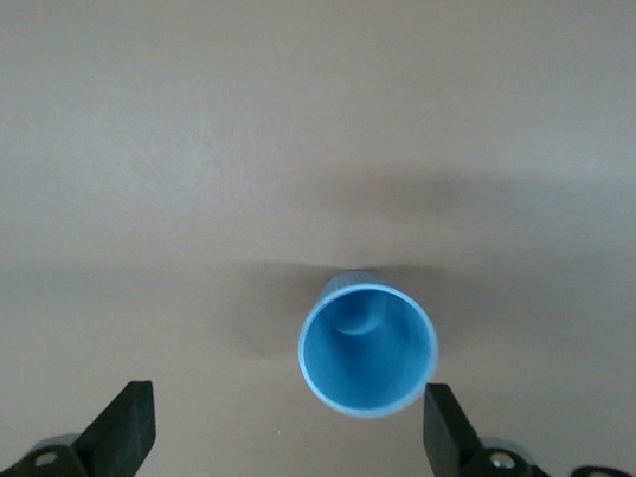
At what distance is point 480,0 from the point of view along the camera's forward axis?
1.109 ft

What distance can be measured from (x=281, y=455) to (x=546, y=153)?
0.329 m

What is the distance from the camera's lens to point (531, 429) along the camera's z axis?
15.25 inches

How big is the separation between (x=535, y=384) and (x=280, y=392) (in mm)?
214

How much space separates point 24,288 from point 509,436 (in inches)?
16.63

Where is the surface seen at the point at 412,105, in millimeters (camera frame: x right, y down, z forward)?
(72, -101, 349)

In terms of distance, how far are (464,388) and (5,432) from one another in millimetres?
391

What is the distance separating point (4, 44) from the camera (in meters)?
0.343

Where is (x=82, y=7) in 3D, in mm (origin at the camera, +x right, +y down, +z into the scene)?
(-176, -173, 340)

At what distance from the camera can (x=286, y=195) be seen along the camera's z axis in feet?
1.180

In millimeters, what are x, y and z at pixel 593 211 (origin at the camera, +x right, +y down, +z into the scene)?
(218, -22, 361)

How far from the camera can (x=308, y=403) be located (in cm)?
38.4

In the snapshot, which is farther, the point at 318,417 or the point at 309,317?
the point at 318,417

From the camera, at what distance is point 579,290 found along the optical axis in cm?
37.0

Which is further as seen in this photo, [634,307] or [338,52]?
[634,307]

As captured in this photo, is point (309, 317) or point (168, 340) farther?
point (168, 340)

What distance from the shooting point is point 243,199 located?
360 millimetres

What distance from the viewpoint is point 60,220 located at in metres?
0.362

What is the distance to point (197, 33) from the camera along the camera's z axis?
1.123 ft

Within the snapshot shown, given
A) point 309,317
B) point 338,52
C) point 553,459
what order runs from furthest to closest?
point 553,459, point 338,52, point 309,317

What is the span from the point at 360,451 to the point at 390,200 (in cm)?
21.5

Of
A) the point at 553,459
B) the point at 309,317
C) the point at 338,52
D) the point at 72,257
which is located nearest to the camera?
the point at 309,317

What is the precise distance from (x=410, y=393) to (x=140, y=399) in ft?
0.596
